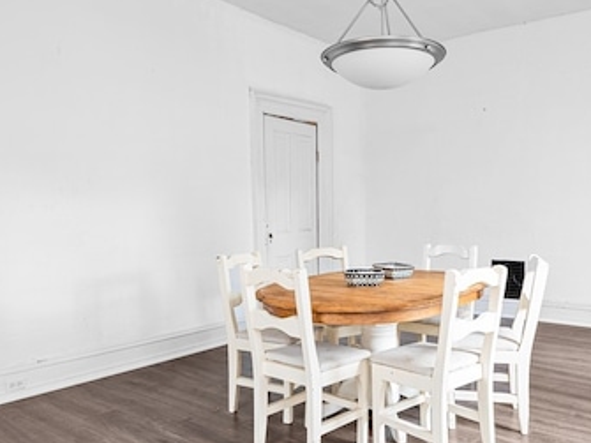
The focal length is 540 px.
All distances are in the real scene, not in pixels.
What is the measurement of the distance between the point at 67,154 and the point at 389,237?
3.90 meters

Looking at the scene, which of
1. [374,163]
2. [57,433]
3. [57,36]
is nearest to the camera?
[57,433]

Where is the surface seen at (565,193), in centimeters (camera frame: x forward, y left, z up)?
(527, -271, 28)

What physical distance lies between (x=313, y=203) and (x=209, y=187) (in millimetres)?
1566

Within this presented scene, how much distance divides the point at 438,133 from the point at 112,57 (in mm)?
3651

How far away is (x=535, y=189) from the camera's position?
5.44 m

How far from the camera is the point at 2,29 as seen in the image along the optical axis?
11.4 feet

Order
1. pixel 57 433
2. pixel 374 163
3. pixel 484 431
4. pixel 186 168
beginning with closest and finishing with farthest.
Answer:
1. pixel 484 431
2. pixel 57 433
3. pixel 186 168
4. pixel 374 163

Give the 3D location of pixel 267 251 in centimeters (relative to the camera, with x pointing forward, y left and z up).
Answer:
(540, 27, -30)

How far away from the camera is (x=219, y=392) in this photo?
3539mm

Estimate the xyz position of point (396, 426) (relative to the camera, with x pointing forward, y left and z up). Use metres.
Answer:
(2.42, -0.46, -0.94)

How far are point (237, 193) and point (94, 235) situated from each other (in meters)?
1.47

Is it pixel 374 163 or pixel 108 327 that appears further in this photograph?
pixel 374 163

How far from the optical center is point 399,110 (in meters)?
6.42

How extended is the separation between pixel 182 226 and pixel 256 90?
1.60 metres

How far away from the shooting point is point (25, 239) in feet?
11.8

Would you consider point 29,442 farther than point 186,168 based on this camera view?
No

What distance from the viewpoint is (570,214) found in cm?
523

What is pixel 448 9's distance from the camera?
5.09 m

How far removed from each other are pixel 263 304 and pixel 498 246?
3.78 m

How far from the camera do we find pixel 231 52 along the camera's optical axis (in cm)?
502

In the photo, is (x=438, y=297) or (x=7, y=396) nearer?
(x=438, y=297)

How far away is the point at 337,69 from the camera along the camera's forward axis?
2877mm
